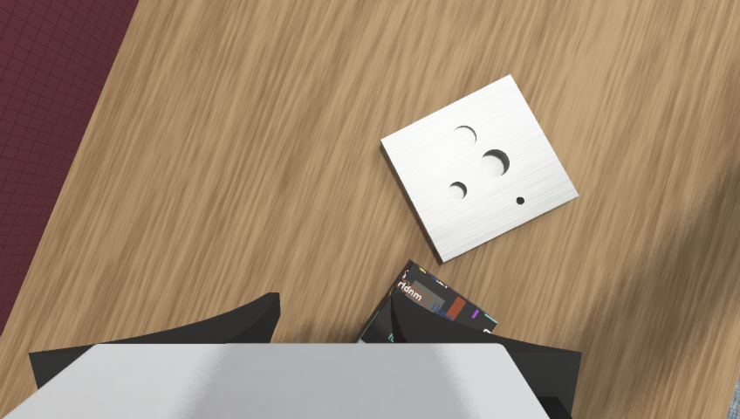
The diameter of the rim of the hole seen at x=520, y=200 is 6 millimetres.
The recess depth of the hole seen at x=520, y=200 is 11 millimetres.
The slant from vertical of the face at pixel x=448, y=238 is 90°.
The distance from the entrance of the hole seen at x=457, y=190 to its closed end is 9 millimetres.
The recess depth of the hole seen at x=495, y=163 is 11 millimetres.
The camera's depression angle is 84°.
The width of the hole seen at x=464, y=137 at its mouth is 20 millimetres.
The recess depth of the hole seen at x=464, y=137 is 3 millimetres.
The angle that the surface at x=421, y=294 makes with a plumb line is 90°.
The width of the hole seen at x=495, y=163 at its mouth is 22 millimetres.
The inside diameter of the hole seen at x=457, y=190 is 14 millimetres.
